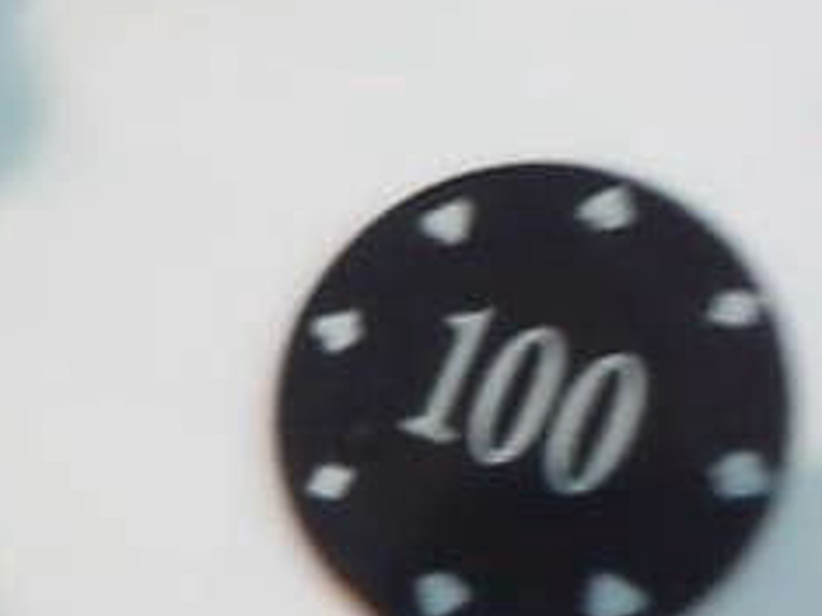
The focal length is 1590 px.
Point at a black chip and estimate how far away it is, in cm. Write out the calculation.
Location: (536, 386)
Endpoints: (281, 413), (785, 413)
Apparent span = 785 − 281 = 504 px
True span ≈ 3.8 cm
Depth = focal length × true span / apparent span = 1590 × 3.8 / 504 = 12.0 cm
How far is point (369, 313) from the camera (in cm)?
12.8
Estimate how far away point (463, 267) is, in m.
0.126
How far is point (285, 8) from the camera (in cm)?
14.1
